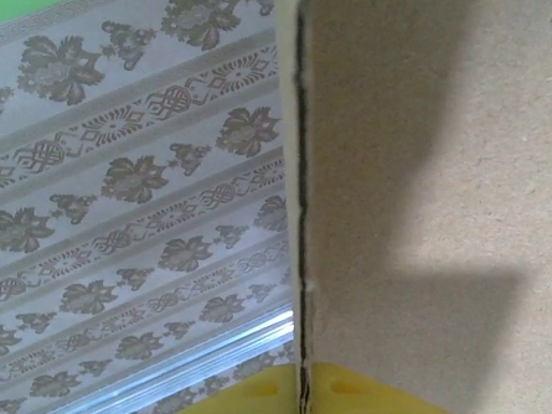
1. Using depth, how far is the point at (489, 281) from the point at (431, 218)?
3.2 centimetres
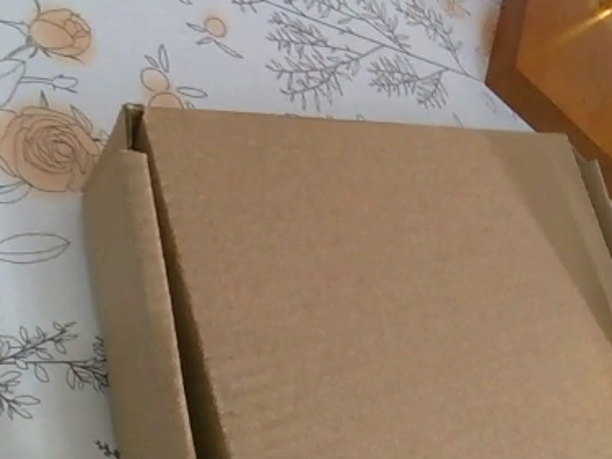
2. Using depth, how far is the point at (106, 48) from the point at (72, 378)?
10.5 centimetres
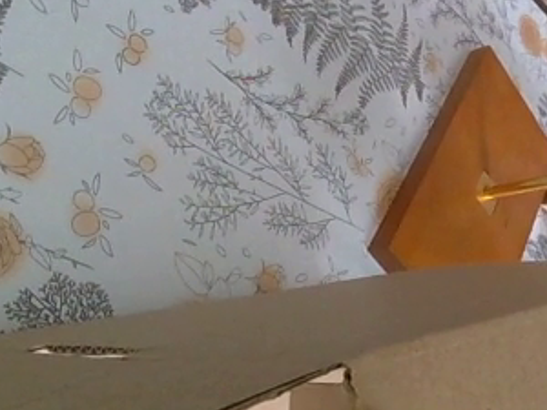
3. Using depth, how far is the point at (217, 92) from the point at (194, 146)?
3.5 centimetres
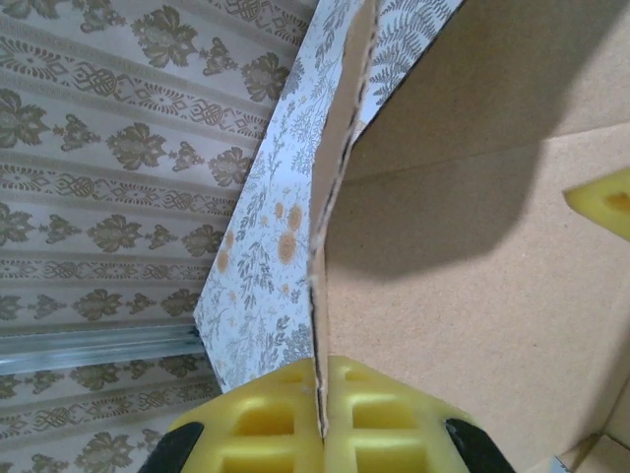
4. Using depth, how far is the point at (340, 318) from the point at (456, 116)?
5.5 centimetres
